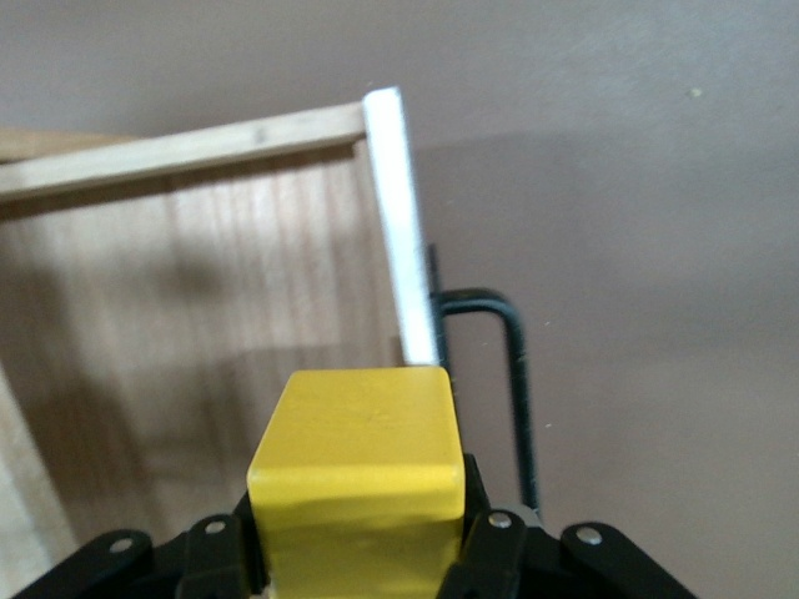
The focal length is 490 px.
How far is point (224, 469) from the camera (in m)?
0.237
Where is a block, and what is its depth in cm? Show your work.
Pixel: (356, 479)
Edges: (246, 482), (465, 482)
Span in pixels = 465 - 246 = 219 px
Actual span ≈ 5.2 cm
Distance from the camera = focal length * actual span / span in pixels = 490 * 5.2 / 219 = 11.6 cm
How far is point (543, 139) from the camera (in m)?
0.309
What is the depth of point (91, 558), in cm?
10.1
